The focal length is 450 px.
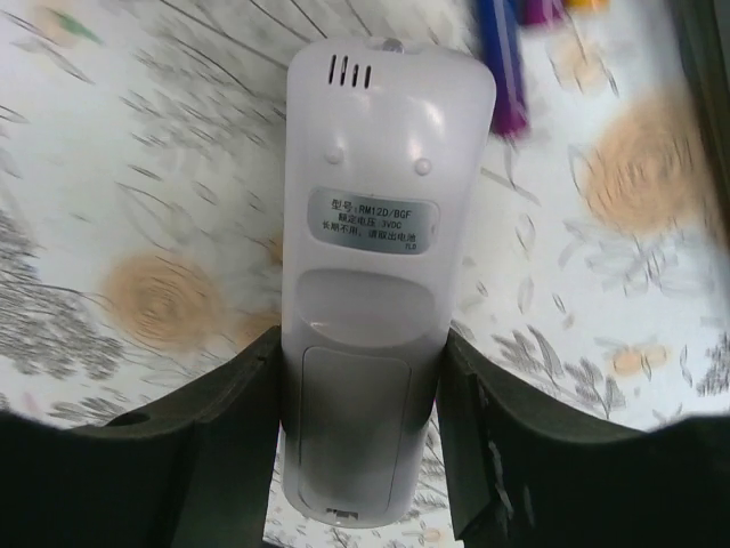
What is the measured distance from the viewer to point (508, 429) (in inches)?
2.88

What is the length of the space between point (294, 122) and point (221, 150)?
0.154ft

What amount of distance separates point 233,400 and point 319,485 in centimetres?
6.1

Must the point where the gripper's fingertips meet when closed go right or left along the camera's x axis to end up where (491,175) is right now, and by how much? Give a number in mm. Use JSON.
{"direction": "right", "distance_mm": 41}

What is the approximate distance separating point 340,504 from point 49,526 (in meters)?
0.104

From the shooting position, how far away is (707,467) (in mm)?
35

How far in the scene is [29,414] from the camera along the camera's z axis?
183mm

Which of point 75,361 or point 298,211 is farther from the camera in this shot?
point 75,361

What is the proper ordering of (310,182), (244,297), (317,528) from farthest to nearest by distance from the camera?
(317,528) → (244,297) → (310,182)

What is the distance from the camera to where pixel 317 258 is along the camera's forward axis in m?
0.105

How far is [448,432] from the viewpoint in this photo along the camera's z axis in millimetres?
122

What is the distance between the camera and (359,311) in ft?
0.361

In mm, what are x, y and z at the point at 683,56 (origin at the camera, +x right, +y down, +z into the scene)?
(90, -63, 125)

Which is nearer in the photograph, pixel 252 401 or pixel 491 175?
pixel 252 401

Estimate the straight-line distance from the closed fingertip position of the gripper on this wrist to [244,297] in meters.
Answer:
0.044

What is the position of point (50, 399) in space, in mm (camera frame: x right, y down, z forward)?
(-127, 48, 179)

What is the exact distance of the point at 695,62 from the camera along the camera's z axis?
126mm

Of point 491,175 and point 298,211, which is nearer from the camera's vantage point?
point 298,211

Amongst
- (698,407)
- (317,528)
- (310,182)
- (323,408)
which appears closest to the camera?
(310,182)

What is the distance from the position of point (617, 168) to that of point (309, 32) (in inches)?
4.01

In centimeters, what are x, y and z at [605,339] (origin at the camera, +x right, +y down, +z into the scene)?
(9.2, 2.3, 17.1)

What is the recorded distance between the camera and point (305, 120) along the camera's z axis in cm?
9.6

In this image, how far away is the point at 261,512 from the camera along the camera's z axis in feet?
0.365

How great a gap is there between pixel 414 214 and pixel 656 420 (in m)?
0.166

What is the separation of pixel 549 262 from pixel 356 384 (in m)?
0.083

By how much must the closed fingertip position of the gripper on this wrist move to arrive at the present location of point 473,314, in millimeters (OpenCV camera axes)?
(41, -6, 15)

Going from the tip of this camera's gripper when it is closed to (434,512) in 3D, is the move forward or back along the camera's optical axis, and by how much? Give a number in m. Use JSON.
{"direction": "forward", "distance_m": 0.067}
